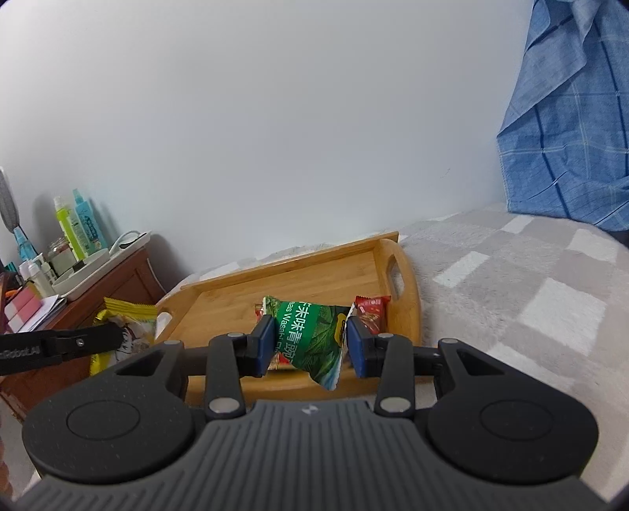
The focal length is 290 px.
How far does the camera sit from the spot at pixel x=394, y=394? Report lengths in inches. 2.4 inches
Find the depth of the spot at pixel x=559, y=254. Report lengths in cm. 26.8 centimeters
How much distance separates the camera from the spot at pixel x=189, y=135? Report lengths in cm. 55.7 centimeters
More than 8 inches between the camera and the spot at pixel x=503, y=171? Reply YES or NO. YES
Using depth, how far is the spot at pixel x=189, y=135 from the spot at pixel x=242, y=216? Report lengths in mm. 217 millimeters
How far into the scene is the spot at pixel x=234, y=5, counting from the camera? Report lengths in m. 0.415 meters
